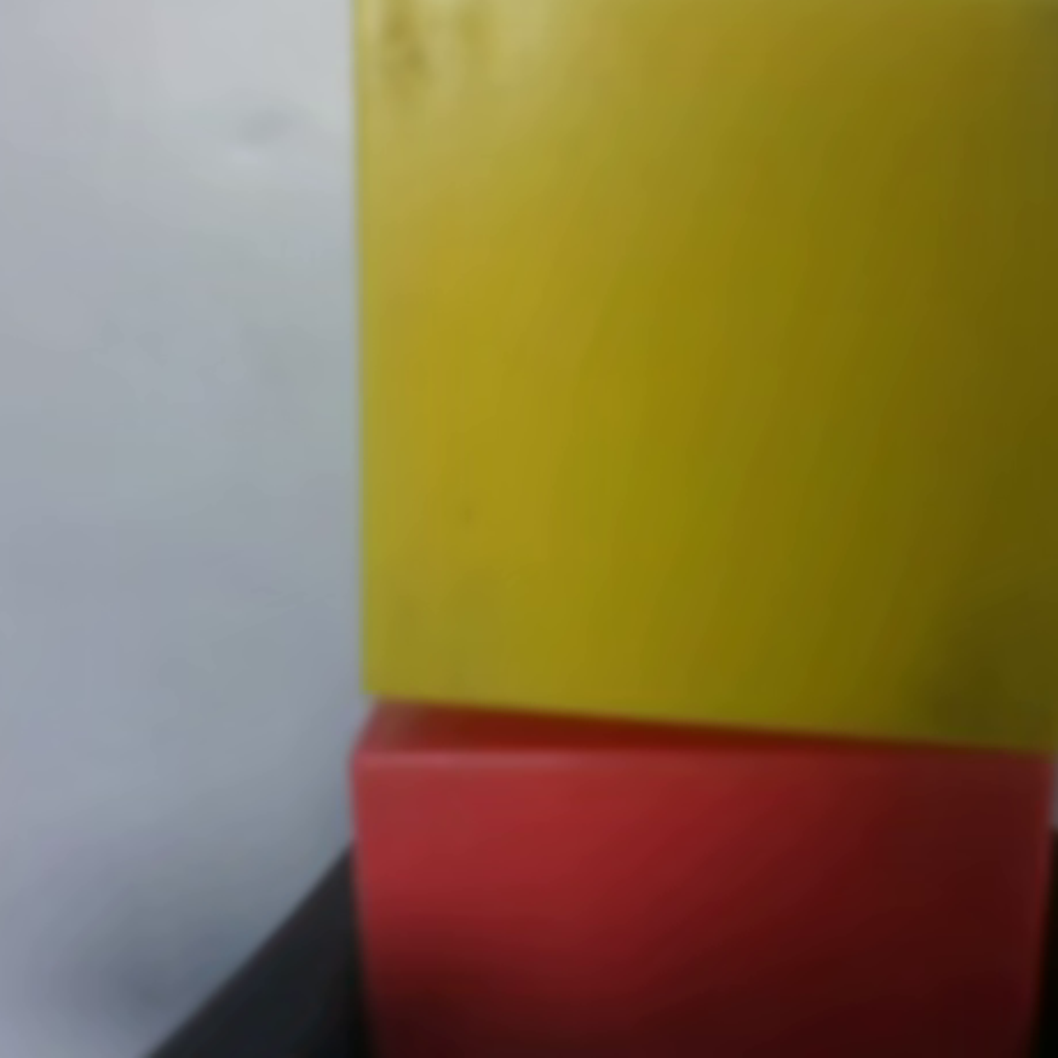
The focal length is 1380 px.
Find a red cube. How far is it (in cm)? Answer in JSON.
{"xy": [700, 898], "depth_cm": 8.8}
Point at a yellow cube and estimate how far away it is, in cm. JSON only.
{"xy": [757, 346], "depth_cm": 7.6}
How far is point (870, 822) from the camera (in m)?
0.087
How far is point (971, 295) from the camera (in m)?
0.076
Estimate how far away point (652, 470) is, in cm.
7.8
